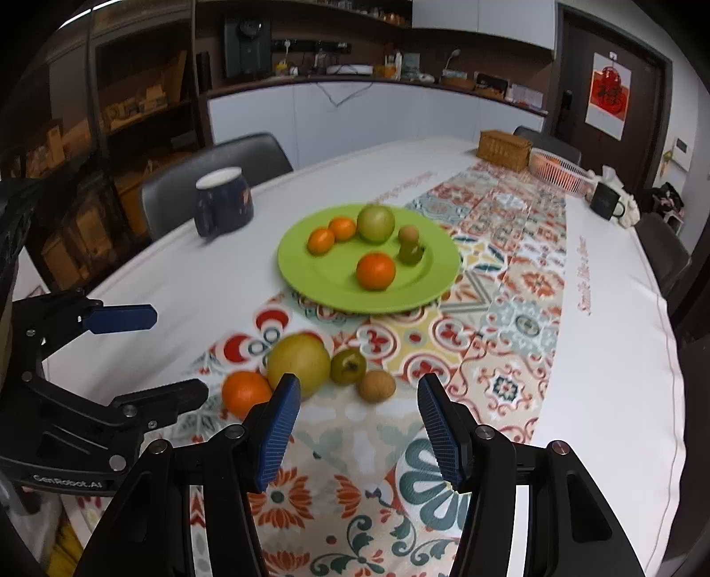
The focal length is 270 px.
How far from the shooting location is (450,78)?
140.4 cm

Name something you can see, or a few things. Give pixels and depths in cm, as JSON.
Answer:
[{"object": "small brown fruit", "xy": [377, 386], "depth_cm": 19.8}, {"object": "green plate", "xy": [320, 275], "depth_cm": 29.9}, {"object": "small green fruit", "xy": [349, 365], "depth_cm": 20.7}, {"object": "dark blue mug", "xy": [223, 200], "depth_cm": 34.3}, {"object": "yellow-green apple", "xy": [298, 362], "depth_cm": 18.8}]

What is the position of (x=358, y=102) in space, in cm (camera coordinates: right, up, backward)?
(-0.5, 107.6, -116.2)

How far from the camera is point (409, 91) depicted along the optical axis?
1.391m

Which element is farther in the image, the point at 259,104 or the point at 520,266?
the point at 259,104

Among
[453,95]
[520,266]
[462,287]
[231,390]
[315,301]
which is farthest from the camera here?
[453,95]

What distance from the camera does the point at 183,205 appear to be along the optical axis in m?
0.439

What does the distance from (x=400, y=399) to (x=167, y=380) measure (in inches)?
8.63

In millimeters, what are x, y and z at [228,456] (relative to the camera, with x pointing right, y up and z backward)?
(-38, -44, -64)

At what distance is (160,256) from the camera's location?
0.353m

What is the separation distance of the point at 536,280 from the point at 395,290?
20.9 centimetres

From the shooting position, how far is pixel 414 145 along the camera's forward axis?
79.2 centimetres

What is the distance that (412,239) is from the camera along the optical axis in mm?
338

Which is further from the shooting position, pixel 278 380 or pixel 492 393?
pixel 492 393

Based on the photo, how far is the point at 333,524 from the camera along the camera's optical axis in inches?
5.60

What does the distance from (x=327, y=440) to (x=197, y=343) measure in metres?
0.165

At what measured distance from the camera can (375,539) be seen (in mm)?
134

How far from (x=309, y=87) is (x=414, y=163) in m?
0.746
